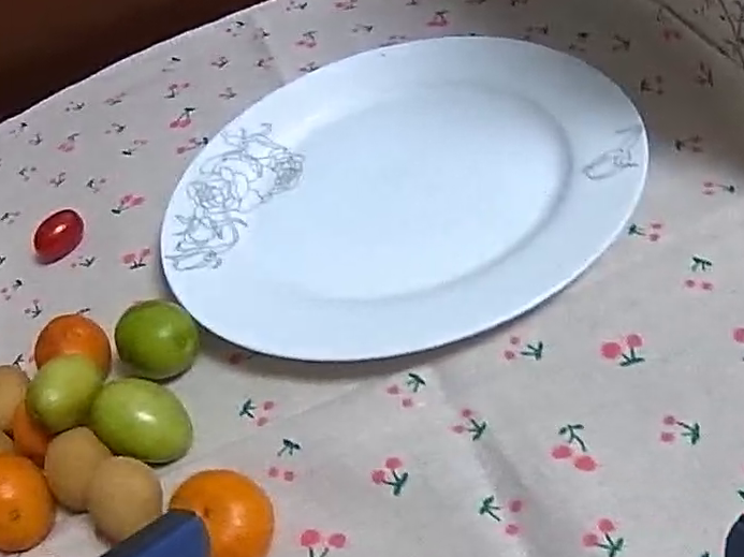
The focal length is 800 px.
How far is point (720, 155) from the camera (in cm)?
31.5
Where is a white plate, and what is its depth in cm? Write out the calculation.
Pixel: (414, 192)
Endpoints: (168, 277), (640, 120)
Size in the image = sqrt((640 - 168)**2 + (277 - 120)**2) = 497 px
Actual size ~ 20.3 cm
Distance = focal length * actual size / size in the image = 800 * 20.3 / 497 = 32.7 cm
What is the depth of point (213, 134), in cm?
39.8
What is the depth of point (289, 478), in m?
0.248
